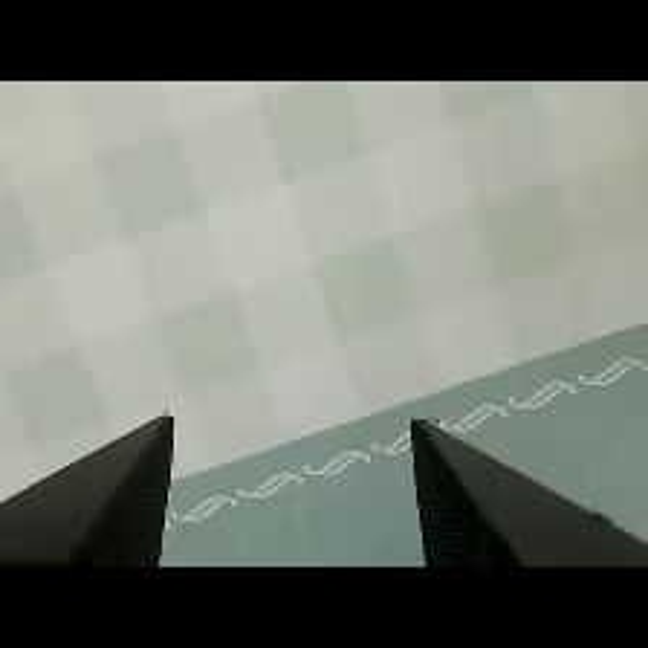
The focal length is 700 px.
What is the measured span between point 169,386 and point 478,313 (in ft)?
0.488

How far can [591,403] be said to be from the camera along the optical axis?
13.13 inches

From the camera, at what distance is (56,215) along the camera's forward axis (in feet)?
1.028

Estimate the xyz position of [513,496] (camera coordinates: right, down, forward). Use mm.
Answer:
(27, 20, 88)

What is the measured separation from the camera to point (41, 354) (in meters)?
0.325

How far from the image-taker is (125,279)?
1.046ft

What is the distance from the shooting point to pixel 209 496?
13.30 inches

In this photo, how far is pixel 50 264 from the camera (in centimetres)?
31.7

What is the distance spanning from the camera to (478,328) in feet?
1.066

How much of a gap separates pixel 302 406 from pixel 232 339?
46mm

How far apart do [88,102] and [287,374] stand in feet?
0.494

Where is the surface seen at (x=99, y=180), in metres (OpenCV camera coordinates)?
(-0.090, -0.069, 0.311)

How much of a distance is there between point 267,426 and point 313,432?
2.2cm

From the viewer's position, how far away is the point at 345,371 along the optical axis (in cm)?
32.8

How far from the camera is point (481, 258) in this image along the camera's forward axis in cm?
31.9

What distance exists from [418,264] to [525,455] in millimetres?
108

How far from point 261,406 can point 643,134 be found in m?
0.212

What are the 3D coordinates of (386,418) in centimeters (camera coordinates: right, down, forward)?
(4.0, 4.0, 33.2)
